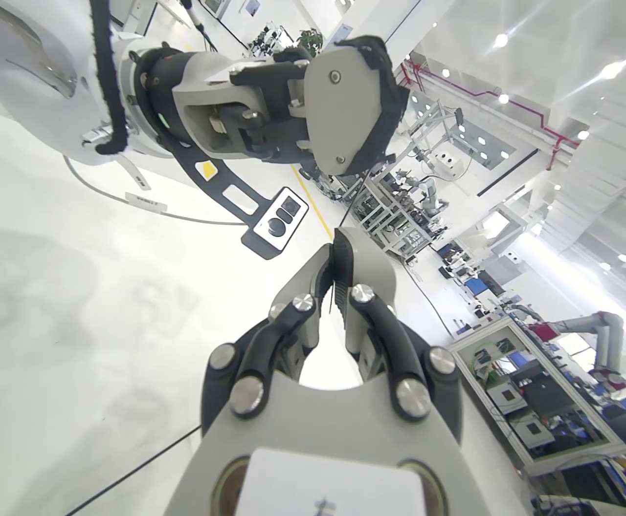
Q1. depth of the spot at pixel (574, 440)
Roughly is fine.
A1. ~212 cm.

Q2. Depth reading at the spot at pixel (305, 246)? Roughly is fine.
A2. ~218 cm.

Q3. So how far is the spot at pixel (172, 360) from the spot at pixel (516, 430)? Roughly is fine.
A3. ~357 cm.

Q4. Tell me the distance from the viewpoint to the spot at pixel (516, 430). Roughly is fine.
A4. ~234 cm.

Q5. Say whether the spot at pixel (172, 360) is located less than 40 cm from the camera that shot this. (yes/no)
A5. Yes.

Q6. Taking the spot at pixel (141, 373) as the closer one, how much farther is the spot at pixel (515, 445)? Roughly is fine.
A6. ~207 cm.

